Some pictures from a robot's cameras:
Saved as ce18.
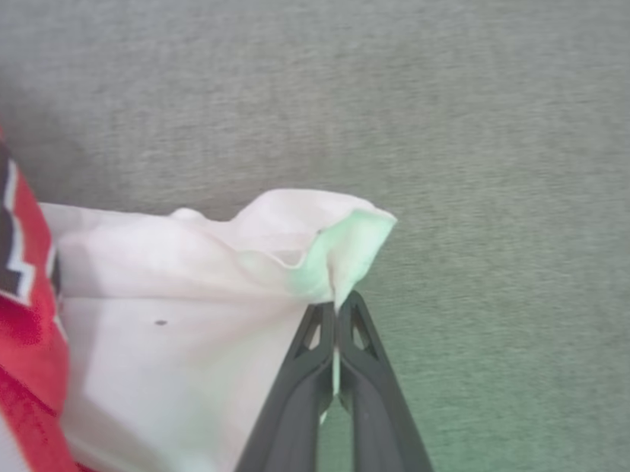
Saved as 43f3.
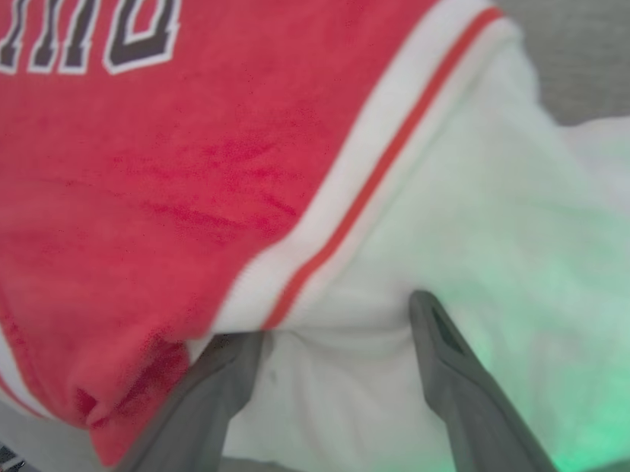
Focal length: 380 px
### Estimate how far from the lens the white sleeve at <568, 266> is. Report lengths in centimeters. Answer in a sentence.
The camera is 9.5cm from the white sleeve at <568, 266>.

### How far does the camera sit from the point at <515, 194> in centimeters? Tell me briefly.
Roughly 9.9cm from the viewpoint.

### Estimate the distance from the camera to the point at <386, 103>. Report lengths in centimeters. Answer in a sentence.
I'd say 9.9cm.

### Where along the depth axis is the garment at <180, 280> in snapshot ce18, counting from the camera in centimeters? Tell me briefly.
11.0cm from the camera.

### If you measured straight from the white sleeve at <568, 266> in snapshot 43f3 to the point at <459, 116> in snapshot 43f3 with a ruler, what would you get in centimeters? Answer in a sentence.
It comes to 4.9cm.

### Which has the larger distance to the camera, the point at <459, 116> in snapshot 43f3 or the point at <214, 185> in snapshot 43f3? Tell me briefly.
The point at <214, 185> in snapshot 43f3.

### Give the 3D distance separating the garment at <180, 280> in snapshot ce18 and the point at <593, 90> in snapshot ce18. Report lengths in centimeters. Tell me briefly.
Somewhere around 16.1cm.

